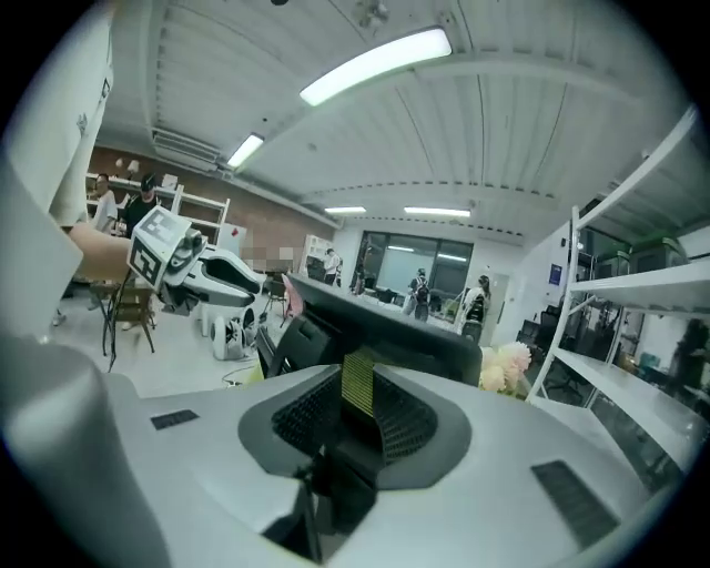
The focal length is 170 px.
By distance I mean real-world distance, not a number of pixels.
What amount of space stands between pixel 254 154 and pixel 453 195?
3.360 meters

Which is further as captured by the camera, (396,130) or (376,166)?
(376,166)

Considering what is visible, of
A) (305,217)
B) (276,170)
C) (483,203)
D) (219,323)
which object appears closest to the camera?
(219,323)

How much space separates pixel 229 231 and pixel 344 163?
104.76 inches

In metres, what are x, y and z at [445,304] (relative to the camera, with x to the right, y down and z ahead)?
(2.351, 0.530, 4.112)

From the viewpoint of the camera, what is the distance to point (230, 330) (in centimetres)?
142.0

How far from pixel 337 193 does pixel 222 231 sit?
2663 millimetres

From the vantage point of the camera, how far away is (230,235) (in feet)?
9.713

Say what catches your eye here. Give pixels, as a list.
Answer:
- backrest (377, 323)

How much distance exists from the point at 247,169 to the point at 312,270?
286.0 centimetres

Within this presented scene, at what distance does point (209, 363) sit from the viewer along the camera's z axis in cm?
123.8

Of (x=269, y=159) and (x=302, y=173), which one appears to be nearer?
(x=269, y=159)

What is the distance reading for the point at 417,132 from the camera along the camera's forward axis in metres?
1.480

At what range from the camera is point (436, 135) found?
1.436m

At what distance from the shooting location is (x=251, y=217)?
12.175 ft

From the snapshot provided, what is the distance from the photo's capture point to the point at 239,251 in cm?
319.8

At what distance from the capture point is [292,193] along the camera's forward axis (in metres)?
4.255

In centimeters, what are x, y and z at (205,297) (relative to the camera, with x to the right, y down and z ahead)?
(-20.1, 1.8, 18.0)
